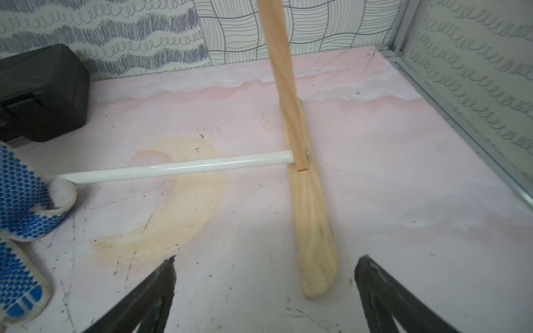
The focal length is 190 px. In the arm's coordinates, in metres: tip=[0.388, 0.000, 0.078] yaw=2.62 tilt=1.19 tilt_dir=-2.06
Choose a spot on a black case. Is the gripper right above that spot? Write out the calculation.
Black case: pixel (43, 75)
Where the gripper would land: (271, 293)
Error right in the picture ≈ -0.306 m
Error up in the picture ≈ 0.227 m
Picture right, in the arm's axes = (cos(yaw), sin(yaw)) = (cos(2.62), sin(2.62)) = (-0.867, 0.498)
Picture up, in the arm's axes = (-sin(yaw), cos(yaw)) = (-0.498, -0.867)
Move = error right × picture right + error up × picture up = -0.306 × (-0.867, 0.498) + 0.227 × (-0.498, -0.867) = (0.152, -0.349) m
New position = tip + move = (0.388, 0.000) + (0.152, -0.349) = (0.540, -0.349) m
Distance to move = √(0.152² + (-0.349)²) = 0.381 m
Lined up (within 0.02 m)? 0.381 ≥ 0.02, so no
